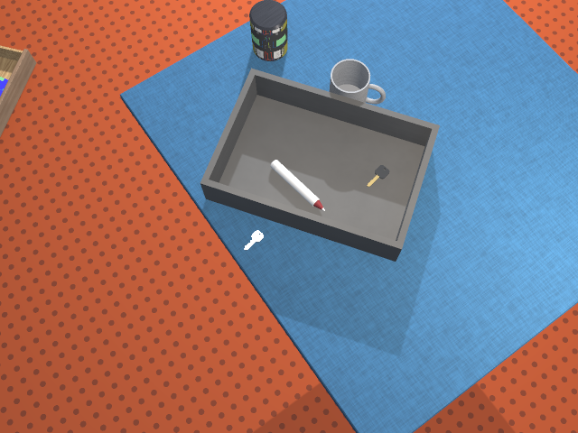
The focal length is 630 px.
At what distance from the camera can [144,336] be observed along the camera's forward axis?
1.816 meters

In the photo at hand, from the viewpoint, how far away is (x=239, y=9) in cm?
222.1

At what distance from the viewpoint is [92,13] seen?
2.221m

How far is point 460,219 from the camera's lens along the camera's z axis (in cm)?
119.6

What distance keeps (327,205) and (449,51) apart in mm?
440

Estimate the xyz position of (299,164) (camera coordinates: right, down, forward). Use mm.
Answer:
(20, -102, 1238)

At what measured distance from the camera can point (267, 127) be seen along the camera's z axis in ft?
4.161

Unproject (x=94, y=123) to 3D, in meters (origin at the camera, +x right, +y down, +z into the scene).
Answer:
(-0.631, -0.303, 2.066)

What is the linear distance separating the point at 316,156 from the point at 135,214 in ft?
2.914

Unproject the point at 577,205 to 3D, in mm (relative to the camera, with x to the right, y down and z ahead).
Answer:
(556, -22, 1203)

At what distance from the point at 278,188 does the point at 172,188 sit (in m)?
0.832

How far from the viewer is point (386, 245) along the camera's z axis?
1.109m

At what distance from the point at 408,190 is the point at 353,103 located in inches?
7.83

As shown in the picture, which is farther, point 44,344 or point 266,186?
point 44,344

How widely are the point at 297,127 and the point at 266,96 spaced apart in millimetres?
93

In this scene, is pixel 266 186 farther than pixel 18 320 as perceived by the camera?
No

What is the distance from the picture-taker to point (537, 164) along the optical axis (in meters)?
1.235

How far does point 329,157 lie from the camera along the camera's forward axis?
1.243 meters

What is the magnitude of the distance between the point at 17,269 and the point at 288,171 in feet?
3.540

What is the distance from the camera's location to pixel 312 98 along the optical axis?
123.3cm

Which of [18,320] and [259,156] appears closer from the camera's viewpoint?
[259,156]
